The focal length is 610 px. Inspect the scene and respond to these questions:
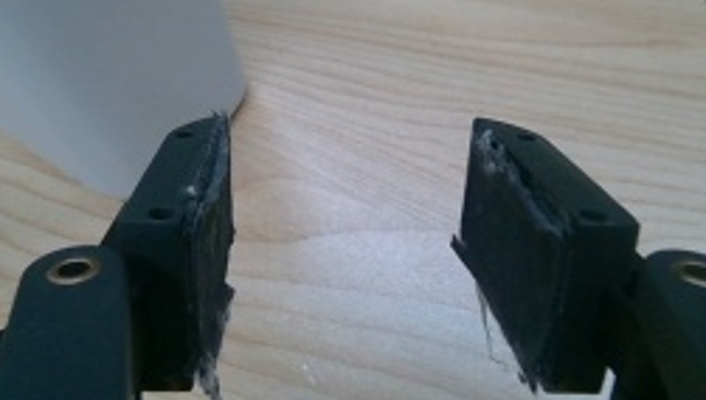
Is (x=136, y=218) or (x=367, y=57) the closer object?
(x=136, y=218)

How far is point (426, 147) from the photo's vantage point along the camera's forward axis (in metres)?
0.20

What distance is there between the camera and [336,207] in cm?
19.3

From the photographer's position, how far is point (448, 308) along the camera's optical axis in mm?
173

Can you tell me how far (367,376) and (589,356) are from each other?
0.09 metres

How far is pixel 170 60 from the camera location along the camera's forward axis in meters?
0.17

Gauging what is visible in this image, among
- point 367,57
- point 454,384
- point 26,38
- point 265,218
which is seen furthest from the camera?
point 367,57

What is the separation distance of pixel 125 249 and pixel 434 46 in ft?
0.56

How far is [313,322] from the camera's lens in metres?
0.17

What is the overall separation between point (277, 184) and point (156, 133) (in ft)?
0.14

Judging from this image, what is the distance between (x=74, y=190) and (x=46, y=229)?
16mm

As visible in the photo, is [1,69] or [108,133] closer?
[1,69]

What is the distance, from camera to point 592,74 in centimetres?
20.9

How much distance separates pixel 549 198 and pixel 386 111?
132mm

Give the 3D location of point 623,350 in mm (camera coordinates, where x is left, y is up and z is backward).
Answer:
(-32, -18, -77)

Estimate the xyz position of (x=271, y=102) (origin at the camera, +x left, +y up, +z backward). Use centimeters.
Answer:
(3.0, 3.5, -21.8)

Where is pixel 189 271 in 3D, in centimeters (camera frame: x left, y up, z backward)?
(2.1, -0.9, -7.7)

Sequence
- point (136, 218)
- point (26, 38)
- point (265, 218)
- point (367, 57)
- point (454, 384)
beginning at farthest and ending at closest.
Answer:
1. point (367, 57)
2. point (265, 218)
3. point (454, 384)
4. point (26, 38)
5. point (136, 218)

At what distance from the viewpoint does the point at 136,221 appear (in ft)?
0.25

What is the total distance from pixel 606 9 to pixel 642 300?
0.588 feet

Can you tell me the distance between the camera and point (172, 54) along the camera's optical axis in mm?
169

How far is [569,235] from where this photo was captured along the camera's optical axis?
0.08 metres
